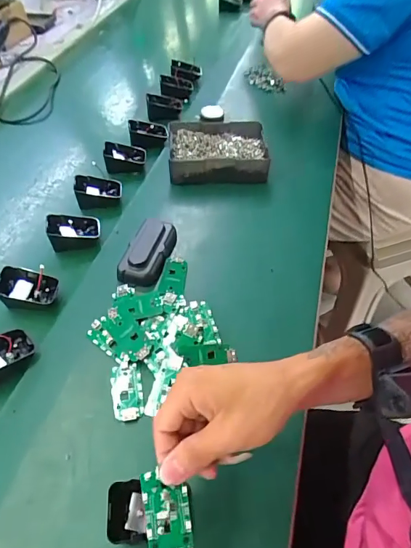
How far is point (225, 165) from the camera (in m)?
0.650
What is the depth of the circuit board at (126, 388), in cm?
42.1
